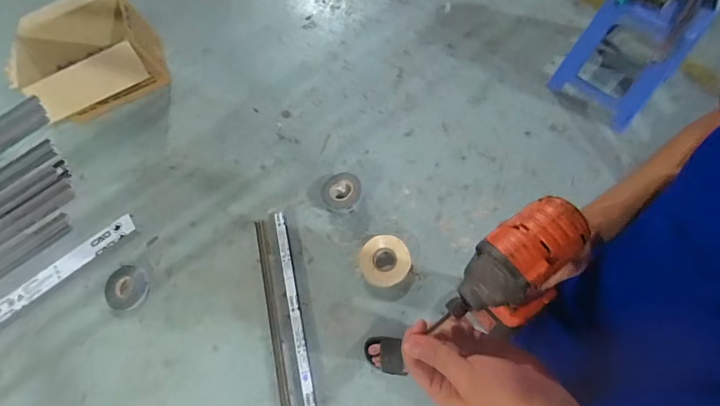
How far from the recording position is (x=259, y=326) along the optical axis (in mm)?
1446

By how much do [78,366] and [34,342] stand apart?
17.1cm

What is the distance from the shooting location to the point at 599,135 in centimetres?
142.3

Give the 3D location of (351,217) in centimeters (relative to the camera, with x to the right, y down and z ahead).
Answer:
(-3.3, 5.7, 152.4)

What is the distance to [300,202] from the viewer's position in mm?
1572

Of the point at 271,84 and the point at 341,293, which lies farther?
the point at 271,84

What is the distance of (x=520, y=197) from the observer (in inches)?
55.05

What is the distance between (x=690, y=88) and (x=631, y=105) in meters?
0.19

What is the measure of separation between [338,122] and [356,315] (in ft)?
2.55

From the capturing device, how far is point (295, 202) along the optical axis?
61.90 inches

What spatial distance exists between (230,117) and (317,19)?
597 mm

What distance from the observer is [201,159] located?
5.510ft

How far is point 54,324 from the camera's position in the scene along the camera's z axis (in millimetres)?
1457

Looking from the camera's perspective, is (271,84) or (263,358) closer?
(263,358)

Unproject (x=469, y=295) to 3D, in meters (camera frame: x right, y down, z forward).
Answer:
(0.100, 0.084, 0.362)

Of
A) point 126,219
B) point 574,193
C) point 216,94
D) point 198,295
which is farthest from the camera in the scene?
point 216,94

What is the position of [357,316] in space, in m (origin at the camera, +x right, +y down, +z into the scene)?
(-0.009, 0.401, 1.403)

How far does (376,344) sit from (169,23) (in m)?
1.71

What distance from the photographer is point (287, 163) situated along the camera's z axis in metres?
1.65

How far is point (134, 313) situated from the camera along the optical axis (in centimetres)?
150.6

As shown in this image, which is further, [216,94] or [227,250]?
[216,94]

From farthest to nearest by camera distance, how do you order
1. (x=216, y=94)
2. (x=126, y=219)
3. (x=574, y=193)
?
(x=216, y=94) → (x=574, y=193) → (x=126, y=219)

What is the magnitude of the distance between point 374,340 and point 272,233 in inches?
21.79
